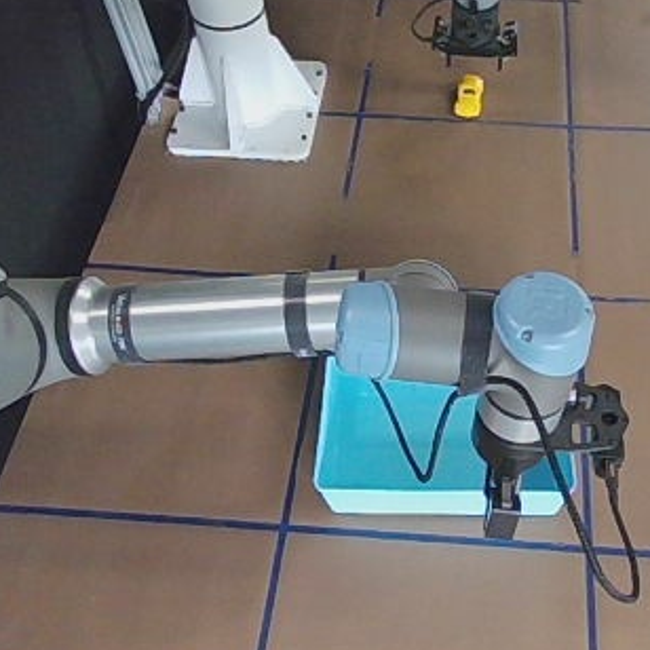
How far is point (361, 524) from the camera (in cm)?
102.5
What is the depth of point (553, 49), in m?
1.595
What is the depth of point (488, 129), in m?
1.459
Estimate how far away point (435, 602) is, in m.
0.971
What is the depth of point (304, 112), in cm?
146.1
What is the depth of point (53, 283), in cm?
72.6
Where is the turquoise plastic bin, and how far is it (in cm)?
(385, 448), 107.3 cm
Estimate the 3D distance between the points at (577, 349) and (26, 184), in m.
1.041
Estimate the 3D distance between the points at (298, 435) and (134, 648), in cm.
32.9
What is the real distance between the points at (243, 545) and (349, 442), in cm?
19.3
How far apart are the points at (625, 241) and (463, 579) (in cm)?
62.5
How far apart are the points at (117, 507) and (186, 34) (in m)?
0.822
